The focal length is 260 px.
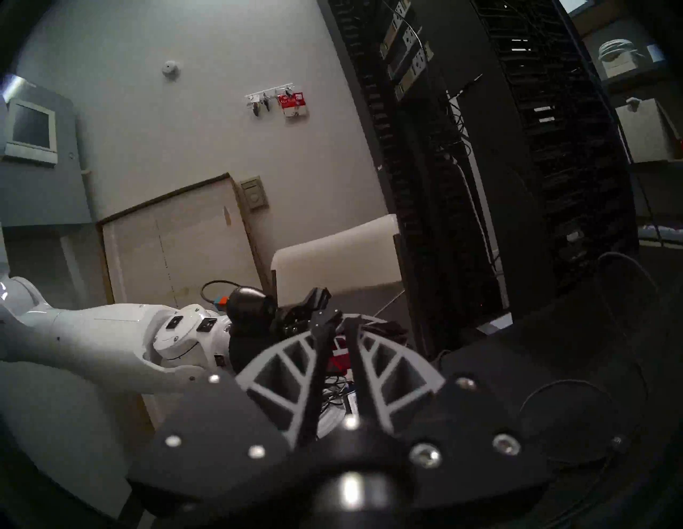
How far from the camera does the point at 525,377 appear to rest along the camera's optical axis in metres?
0.257

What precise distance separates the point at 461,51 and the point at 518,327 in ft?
1.577

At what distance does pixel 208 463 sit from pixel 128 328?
0.343 metres

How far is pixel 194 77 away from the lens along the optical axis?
1.008 metres

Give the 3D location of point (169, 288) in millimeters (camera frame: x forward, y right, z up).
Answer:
(942, -646, -116)

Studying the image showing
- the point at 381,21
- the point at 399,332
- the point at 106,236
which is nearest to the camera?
the point at 399,332

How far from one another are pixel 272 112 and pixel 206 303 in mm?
831

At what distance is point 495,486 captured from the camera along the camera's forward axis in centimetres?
4.0

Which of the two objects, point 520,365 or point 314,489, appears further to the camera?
point 520,365

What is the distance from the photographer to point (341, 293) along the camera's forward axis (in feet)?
2.839

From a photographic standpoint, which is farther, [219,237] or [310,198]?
[310,198]

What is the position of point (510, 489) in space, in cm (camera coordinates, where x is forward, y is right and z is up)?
(3.9, 3.4, -4.5)

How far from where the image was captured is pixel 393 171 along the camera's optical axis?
1028 millimetres

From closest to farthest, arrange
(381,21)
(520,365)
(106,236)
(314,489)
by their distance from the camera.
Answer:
(314,489)
(520,365)
(381,21)
(106,236)

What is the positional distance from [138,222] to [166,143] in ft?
1.200

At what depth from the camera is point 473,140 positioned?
1.579 ft

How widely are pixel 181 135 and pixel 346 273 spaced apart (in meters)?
0.923

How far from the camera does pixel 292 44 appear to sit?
40.99 inches

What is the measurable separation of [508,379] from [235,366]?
0.300 meters

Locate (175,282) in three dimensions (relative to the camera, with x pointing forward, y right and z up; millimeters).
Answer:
(946, -622, -91)

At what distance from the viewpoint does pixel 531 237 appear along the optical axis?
1.379ft

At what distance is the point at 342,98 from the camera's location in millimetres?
1085

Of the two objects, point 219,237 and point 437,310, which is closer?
point 219,237
